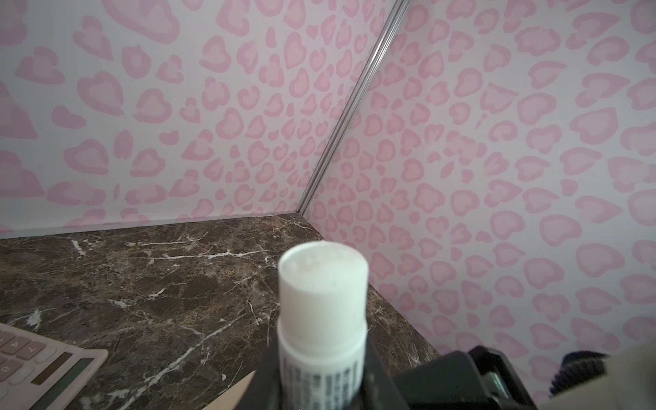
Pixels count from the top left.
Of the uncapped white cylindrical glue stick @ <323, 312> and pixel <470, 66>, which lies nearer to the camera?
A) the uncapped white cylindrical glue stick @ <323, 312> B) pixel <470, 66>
A
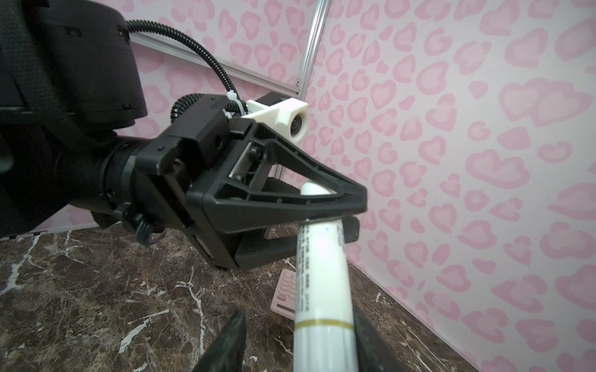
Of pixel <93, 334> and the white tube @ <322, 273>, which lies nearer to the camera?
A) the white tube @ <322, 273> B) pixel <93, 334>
A
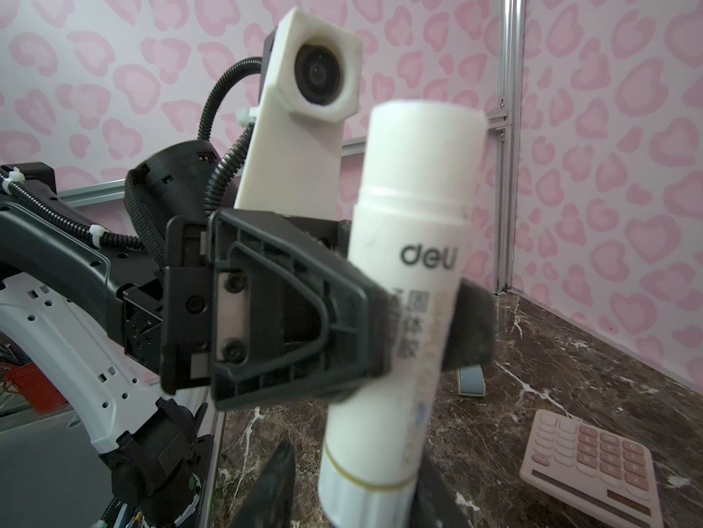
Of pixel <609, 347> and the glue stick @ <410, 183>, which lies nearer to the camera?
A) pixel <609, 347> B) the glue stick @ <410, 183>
B
